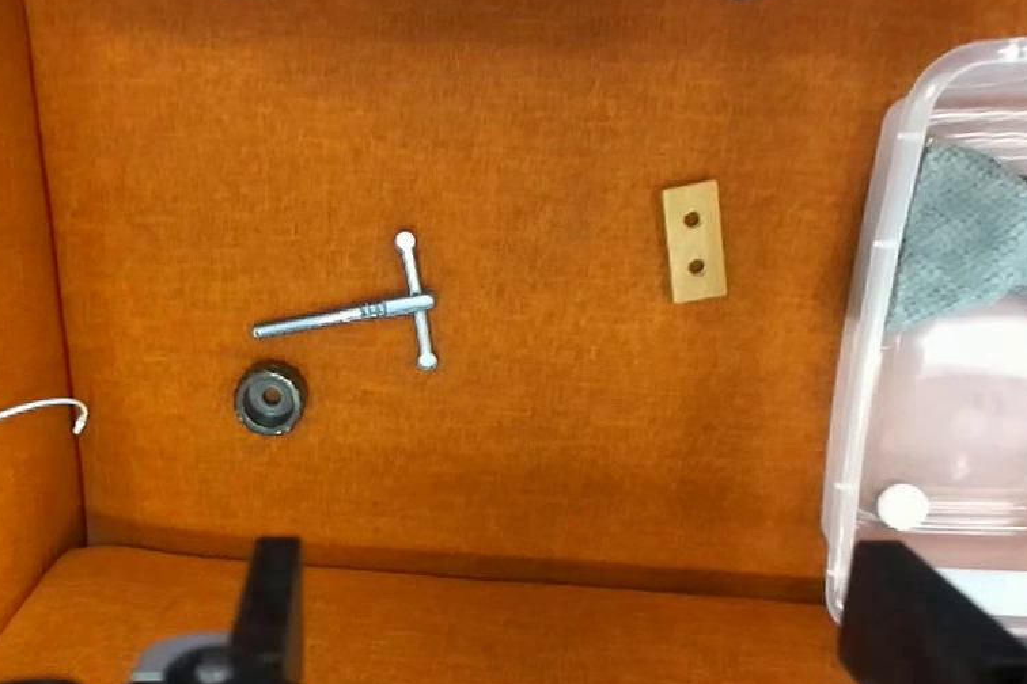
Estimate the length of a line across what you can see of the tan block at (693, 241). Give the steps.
Actual size ≈ 9.0 cm
Edge pixels: (688, 184), (699, 300)
Size in the image = √((699 − 688)² + (300 − 184)²) = 117 px
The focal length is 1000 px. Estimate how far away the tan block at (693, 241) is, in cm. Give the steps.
Depth = focal length × actual size ÷ size in the image = 1000 × 9.0 ÷ 117 = 76.9 cm
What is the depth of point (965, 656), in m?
0.128
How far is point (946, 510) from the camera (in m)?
0.823
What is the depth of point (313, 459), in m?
0.873
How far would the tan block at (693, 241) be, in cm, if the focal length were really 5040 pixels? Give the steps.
Depth = focal length × actual size ÷ size in the image = 5040 × 9.0 ÷ 117 = 387.7 cm
